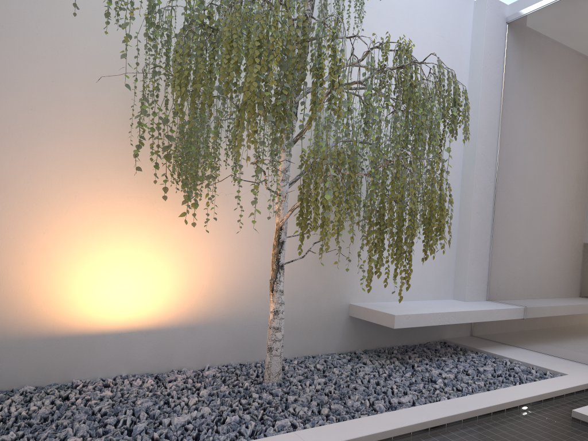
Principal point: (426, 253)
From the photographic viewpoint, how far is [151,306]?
125 inches

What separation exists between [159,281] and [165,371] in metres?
0.61

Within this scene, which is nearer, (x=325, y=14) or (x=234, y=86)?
(x=234, y=86)

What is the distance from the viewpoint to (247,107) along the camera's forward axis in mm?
2086

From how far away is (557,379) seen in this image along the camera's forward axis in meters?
3.44

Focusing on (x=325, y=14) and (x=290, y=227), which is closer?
(x=325, y=14)

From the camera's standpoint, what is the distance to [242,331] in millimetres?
3553

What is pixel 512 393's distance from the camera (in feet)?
10.1

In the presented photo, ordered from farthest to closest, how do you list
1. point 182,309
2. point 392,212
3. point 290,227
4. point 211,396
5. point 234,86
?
point 290,227, point 182,309, point 211,396, point 392,212, point 234,86

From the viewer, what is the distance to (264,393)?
2869 millimetres

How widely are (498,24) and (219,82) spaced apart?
3.35 meters

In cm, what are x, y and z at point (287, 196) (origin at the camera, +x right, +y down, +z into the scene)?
(-93, -37, 313)

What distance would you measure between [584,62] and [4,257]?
4.24 m

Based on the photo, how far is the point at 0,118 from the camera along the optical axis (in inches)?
105

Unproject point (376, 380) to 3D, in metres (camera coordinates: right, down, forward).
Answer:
(-0.34, 0.86, 3.25)

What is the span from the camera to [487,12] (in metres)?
4.65

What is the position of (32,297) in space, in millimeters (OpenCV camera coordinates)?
(-2298, 258, 2797)

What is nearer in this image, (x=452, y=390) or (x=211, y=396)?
(x=211, y=396)

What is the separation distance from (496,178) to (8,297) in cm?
382

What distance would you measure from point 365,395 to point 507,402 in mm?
864

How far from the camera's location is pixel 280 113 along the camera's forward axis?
7.43 feet

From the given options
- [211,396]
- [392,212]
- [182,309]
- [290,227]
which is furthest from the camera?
[290,227]

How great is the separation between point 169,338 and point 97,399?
0.66 metres
